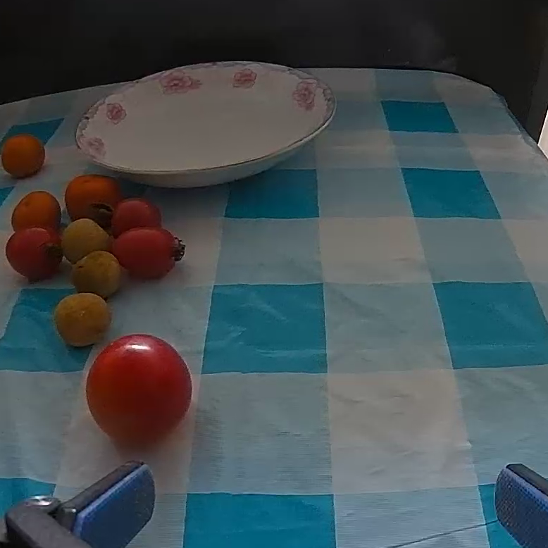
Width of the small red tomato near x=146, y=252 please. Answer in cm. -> It's about 2.9 centimetres across.
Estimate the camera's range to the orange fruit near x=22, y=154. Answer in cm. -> About 31.5 centimetres from the camera.
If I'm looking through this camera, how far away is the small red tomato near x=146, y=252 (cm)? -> Looks like 24.8 centimetres.
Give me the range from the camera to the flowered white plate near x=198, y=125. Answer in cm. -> The flowered white plate near x=198, y=125 sits about 35.6 centimetres away.
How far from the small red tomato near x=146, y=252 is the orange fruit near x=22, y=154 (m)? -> Around 0.172 metres.
